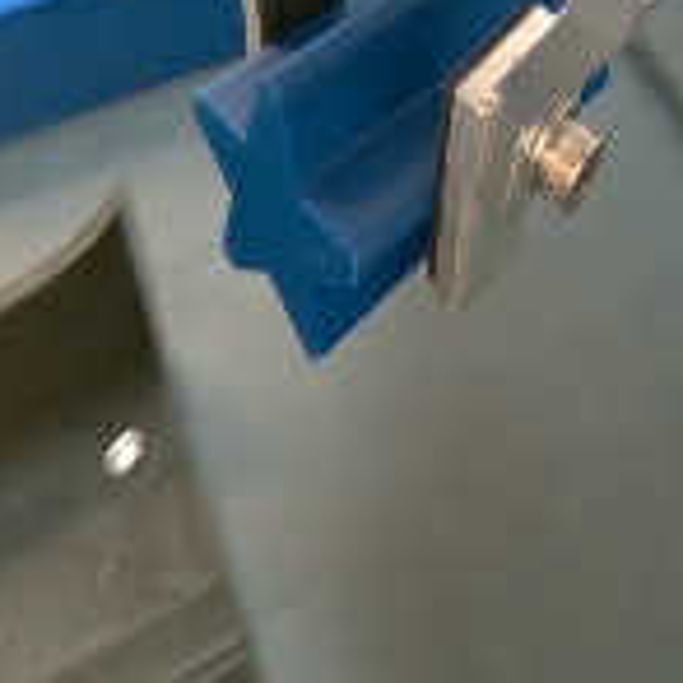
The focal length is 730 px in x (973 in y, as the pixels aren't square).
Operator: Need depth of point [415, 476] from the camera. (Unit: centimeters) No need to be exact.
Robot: approx. 26 centimeters
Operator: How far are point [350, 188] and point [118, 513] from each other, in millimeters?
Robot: approx. 163 millimeters
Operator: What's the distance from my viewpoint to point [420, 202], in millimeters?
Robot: approx. 120 millimeters
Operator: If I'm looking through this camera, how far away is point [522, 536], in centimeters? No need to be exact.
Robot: approx. 25 centimeters
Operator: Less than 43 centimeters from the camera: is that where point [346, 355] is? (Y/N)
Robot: Y
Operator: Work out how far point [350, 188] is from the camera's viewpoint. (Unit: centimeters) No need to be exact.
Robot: approx. 12 centimeters
